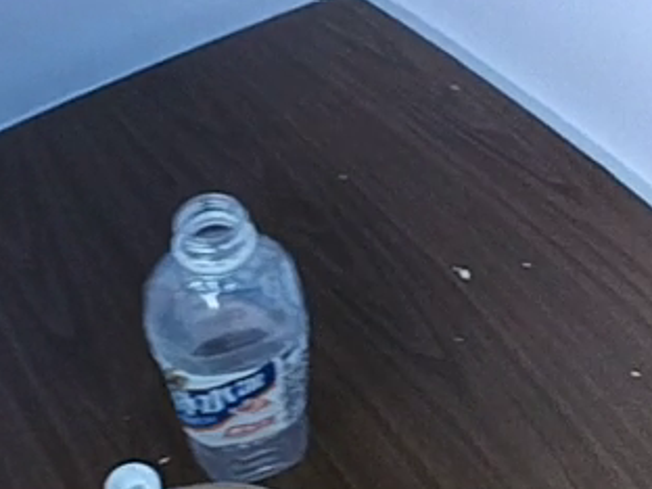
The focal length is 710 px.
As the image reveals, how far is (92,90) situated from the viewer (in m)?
0.629

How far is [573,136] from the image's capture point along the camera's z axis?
0.589 m

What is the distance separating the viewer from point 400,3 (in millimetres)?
735

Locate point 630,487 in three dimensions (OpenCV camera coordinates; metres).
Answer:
(0.187, 0.145, 0.387)

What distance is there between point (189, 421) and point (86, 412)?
0.126 metres

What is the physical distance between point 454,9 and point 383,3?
9.2 centimetres

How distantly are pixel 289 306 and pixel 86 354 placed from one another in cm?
21.3

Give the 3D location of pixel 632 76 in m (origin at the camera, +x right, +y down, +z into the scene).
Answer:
(0.252, -0.131, 0.532)

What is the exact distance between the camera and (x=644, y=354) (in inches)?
17.66

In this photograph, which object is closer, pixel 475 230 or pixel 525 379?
pixel 525 379

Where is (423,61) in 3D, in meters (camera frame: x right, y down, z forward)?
(0.095, -0.172, 0.659)

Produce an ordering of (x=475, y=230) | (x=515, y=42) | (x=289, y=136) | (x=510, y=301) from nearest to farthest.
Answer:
1. (x=510, y=301)
2. (x=475, y=230)
3. (x=289, y=136)
4. (x=515, y=42)

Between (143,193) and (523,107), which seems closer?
(143,193)

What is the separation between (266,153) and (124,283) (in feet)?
0.535

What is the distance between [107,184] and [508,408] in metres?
0.346

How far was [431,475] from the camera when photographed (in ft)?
1.298

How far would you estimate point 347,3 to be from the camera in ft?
2.395

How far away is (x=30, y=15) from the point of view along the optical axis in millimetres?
593

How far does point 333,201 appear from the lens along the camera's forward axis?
1.757ft

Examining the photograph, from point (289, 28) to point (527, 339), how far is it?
40.5cm

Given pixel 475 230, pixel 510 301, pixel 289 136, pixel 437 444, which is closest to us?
pixel 437 444

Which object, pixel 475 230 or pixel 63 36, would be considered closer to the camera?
pixel 475 230

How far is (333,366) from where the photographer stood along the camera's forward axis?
1.452 feet
